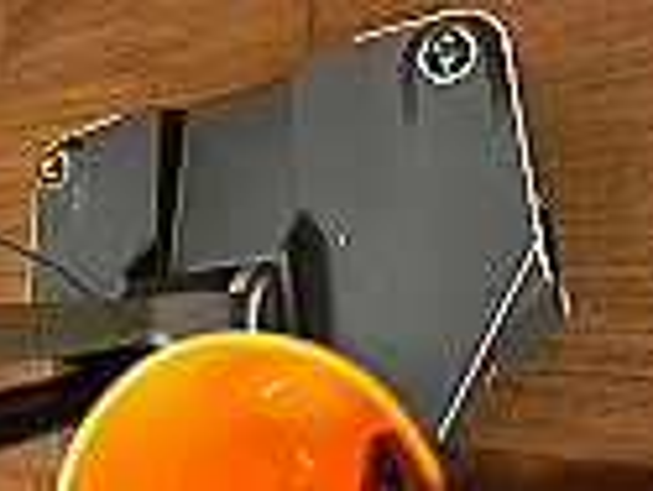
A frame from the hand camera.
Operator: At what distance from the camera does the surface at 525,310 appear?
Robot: 41.0 cm.
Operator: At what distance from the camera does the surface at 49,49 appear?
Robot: 95.7 cm.
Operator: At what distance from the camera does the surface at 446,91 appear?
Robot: 45.3 cm.
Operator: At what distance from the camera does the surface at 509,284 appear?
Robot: 39.9 cm.
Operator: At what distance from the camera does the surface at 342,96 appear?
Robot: 49.7 cm.
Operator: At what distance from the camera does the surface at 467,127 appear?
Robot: 44.0 cm.
